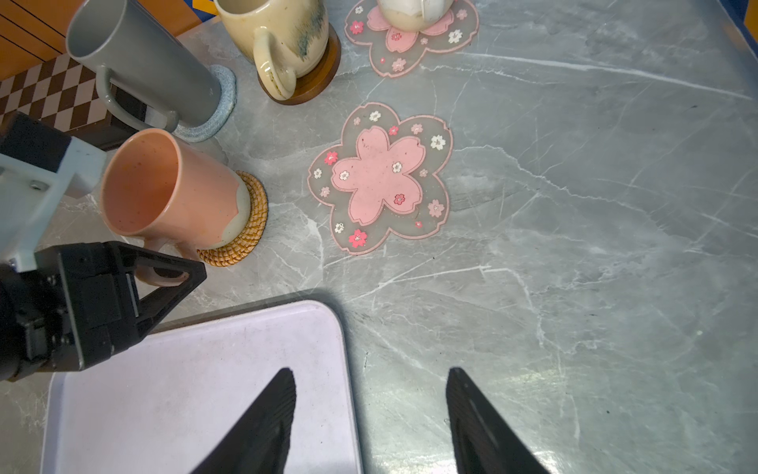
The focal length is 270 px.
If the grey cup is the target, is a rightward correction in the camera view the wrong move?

yes

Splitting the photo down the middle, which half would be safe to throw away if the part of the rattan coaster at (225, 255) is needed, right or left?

right

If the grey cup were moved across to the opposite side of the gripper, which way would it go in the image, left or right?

right

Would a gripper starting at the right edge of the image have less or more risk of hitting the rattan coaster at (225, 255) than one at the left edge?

less

